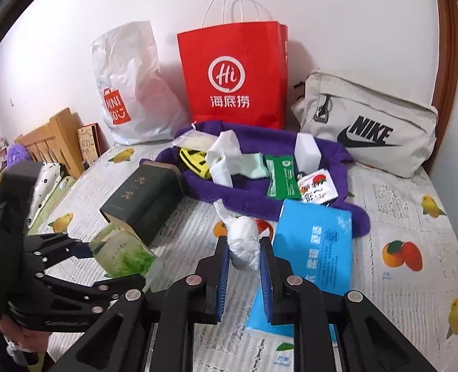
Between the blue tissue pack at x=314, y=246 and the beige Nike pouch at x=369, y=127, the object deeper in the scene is the beige Nike pouch.
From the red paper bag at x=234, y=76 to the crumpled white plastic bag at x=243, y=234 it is 36.5cm.
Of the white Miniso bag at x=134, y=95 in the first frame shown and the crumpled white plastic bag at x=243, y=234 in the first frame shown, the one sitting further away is the white Miniso bag.
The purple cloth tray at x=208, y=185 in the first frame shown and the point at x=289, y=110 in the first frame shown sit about 33.7cm from each other.
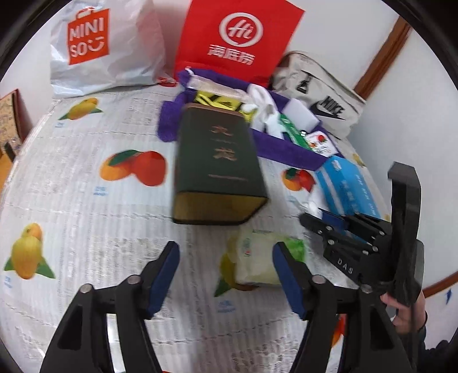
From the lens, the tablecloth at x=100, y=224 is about 13.9cm away.
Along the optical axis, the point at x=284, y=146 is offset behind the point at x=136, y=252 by 10.8cm.
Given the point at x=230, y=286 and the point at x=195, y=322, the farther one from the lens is the point at x=230, y=286.
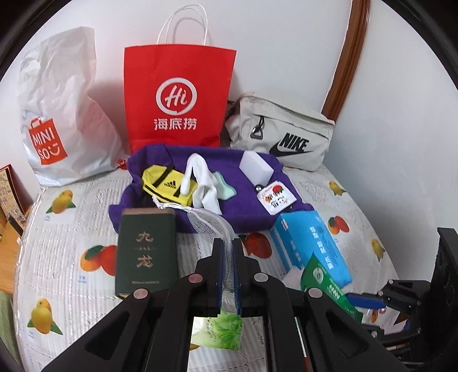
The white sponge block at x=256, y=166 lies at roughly 38.0cm from the camera.
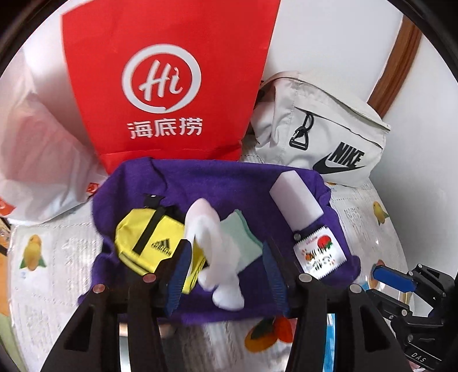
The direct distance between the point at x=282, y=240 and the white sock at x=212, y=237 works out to 13.3cm.
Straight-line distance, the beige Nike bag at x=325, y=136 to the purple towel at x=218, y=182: 19.7cm.
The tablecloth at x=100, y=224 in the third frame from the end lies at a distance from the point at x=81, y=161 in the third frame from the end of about 9.4cm.
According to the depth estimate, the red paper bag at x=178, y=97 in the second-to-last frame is 31.1cm from the camera.
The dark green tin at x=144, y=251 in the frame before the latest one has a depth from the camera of 18.4cm.
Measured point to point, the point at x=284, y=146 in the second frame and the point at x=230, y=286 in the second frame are 20.6cm apart.
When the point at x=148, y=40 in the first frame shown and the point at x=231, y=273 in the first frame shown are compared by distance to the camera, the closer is the point at x=231, y=273 in the first frame shown.
